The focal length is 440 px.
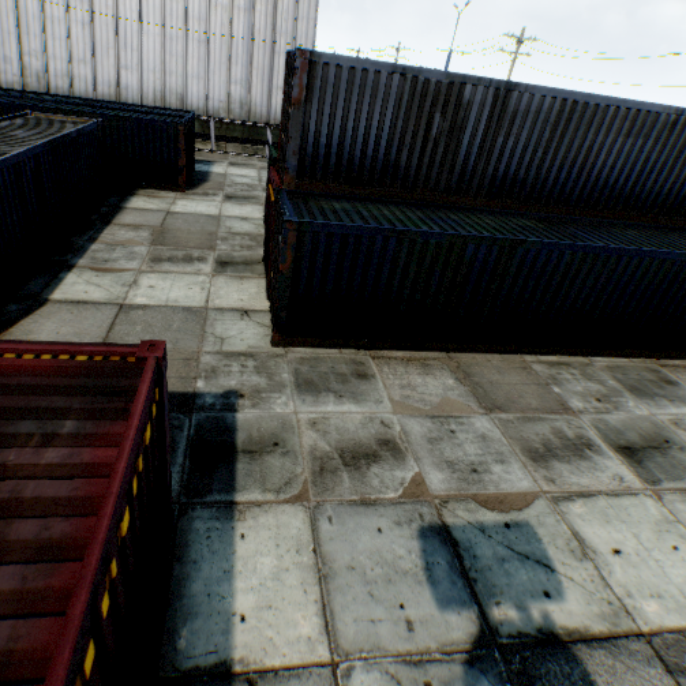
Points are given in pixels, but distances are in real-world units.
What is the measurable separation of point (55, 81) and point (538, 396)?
110ft

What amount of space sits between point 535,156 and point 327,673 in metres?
11.8

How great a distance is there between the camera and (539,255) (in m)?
10.1

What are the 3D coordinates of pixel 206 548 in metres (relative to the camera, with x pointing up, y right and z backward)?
(-2.69, -1.82, -5.78)

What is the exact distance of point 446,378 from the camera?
1013cm

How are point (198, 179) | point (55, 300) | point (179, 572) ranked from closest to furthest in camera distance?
point (179, 572), point (55, 300), point (198, 179)

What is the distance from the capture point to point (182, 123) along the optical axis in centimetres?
1777

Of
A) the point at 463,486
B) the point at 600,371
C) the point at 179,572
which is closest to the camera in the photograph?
the point at 179,572

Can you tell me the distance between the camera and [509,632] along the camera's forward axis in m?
5.72

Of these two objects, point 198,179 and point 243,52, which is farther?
point 243,52

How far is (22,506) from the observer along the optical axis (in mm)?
2772

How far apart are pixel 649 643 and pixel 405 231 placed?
7239 mm

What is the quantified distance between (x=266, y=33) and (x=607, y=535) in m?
33.0

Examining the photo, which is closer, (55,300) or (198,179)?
(55,300)

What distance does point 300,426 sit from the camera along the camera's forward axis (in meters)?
8.00

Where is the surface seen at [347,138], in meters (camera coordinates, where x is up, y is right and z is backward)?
(4.91, 0.07, -10.20)

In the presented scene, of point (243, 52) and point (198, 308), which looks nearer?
point (198, 308)

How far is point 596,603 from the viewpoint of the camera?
627 cm

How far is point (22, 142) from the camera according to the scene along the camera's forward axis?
11111mm

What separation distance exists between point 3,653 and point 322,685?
3.69 m

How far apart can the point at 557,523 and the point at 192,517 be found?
5543 millimetres

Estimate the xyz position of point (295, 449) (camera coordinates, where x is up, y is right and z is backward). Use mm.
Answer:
(-1790, -847, -7515)

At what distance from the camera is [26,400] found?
3498mm
